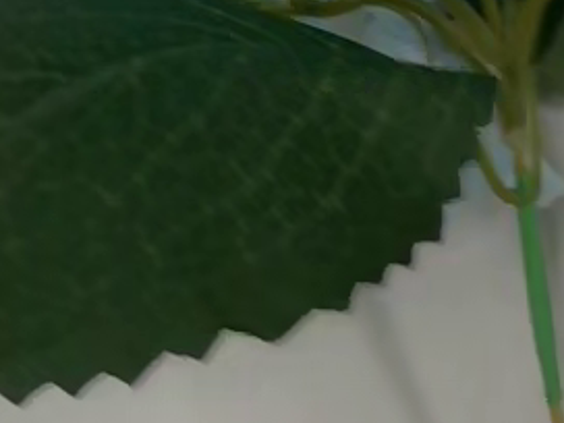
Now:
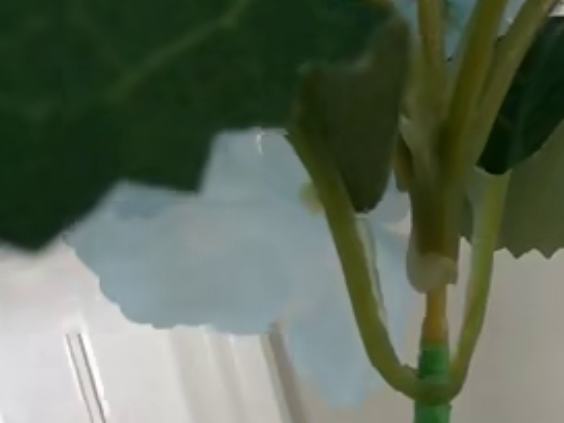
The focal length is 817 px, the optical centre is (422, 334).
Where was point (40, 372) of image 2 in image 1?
out of view
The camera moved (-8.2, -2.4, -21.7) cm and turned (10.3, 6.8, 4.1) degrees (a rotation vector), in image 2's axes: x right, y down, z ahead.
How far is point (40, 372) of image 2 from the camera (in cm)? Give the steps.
Same point in image 1: out of view, so can't triangulate
Estimated depth ≈ 33.0 cm
